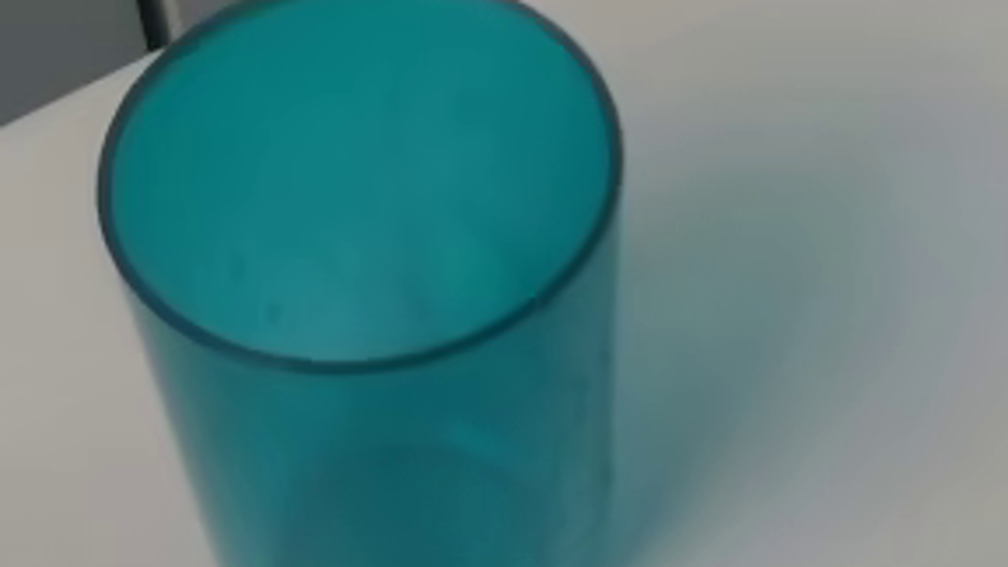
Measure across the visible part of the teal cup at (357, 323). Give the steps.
Real span: about 6.4 cm
Endpoints: (141, 323), (610, 323)
Span in pixels = 610 - 141 = 469 px
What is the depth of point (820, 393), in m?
0.357
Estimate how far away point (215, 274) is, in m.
0.314
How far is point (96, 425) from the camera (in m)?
0.365
